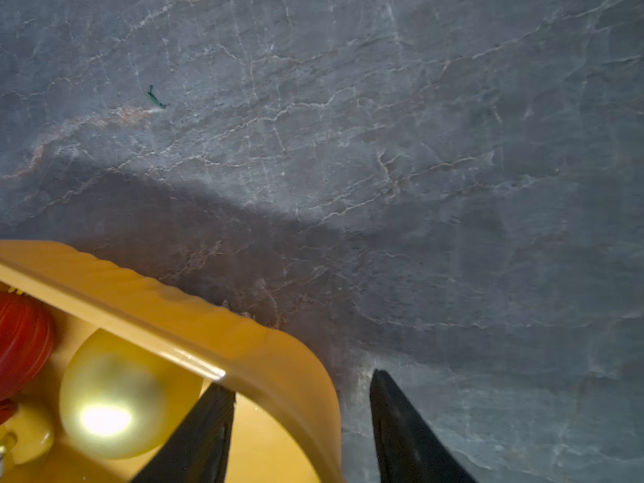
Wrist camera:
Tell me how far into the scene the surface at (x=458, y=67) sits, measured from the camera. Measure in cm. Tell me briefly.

From the lens, the surface at (x=458, y=67) is about 12.8 centimeters away.

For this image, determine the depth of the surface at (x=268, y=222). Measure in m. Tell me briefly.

The surface at (x=268, y=222) has a depth from the camera of 0.145 meters.

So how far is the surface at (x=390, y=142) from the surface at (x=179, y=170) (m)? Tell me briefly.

Between the surface at (x=390, y=142) and the surface at (x=179, y=170), the distance is 0.117 meters.

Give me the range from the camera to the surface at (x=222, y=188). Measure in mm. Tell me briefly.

The surface at (x=222, y=188) has a depth from the camera of 147 millimeters.

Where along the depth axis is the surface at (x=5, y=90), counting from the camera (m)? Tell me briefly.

The range from the camera to the surface at (x=5, y=90) is 0.167 meters.

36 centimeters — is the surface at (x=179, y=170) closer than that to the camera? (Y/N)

Y

